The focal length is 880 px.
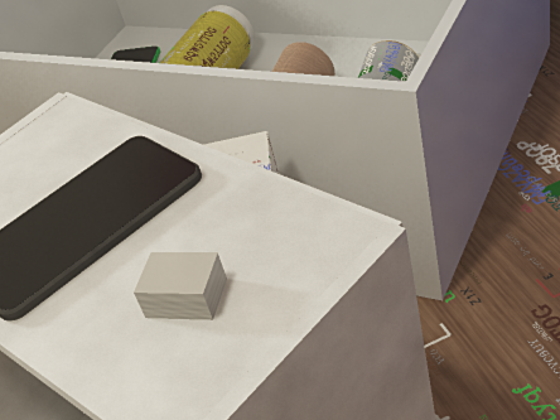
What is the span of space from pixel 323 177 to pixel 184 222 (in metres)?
0.25

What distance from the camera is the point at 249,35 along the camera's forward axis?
3.571ft

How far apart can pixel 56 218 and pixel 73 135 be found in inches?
3.74

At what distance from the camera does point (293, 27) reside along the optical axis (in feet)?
3.74

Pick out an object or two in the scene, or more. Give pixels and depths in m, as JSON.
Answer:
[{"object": "phone", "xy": [75, 226], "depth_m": 0.500}, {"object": "block", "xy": [180, 285], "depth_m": 0.429}]

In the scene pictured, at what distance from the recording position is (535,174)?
86.2 centimetres

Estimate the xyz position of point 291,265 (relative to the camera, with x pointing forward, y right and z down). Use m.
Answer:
(0.451, 0.006, 0.028)

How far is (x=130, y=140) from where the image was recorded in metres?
0.55

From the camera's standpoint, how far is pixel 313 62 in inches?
38.55

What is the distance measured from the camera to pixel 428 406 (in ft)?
1.80

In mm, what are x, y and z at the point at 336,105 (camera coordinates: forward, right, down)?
(664, 42, -78)

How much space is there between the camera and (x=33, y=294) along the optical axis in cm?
46.4

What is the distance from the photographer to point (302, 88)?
667 millimetres
